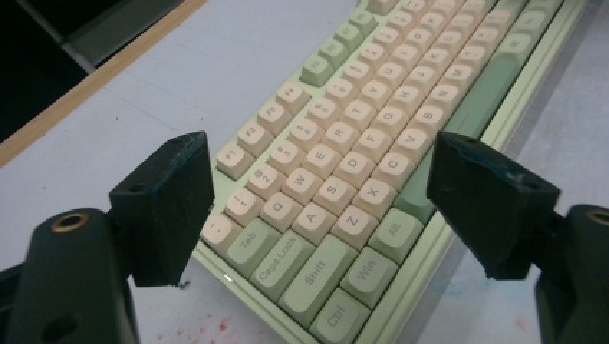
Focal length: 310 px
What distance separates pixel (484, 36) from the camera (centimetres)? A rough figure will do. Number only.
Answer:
20
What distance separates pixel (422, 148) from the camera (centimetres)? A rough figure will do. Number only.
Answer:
17
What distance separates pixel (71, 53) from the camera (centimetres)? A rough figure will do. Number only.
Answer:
132
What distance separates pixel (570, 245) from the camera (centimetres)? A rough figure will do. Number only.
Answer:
7
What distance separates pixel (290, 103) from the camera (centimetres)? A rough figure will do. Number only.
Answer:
20
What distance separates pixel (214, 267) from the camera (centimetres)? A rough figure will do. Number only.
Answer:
16
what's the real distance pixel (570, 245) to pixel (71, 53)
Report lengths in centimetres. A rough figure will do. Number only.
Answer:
172
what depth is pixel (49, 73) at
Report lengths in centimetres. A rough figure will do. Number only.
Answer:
134
